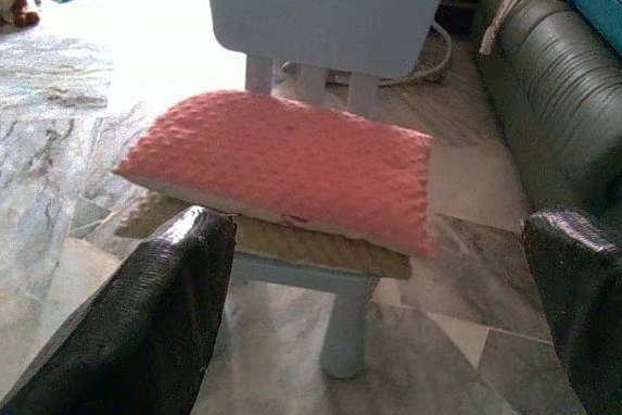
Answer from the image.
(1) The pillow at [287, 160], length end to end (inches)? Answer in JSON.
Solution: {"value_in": 16.0}
